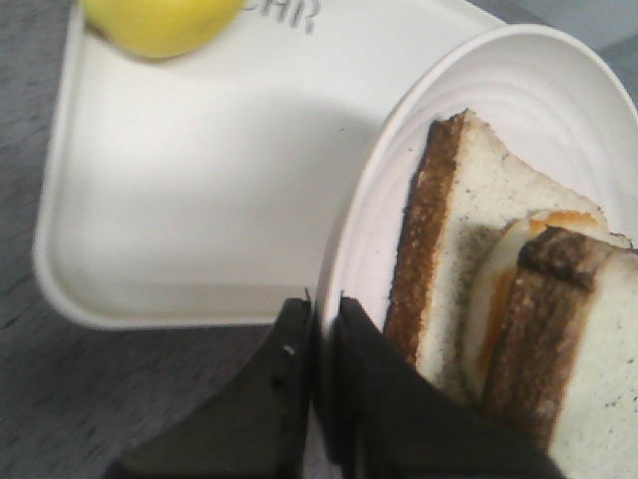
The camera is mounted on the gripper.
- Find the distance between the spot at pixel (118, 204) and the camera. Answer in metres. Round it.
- 0.23 metres
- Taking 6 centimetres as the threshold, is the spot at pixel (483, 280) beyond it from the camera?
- yes
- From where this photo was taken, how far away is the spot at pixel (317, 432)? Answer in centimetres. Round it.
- 11 centimetres
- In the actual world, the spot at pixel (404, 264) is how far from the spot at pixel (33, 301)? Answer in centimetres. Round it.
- 15 centimetres
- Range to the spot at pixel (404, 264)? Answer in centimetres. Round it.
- 15 centimetres
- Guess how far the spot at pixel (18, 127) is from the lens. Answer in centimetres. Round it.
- 22 centimetres
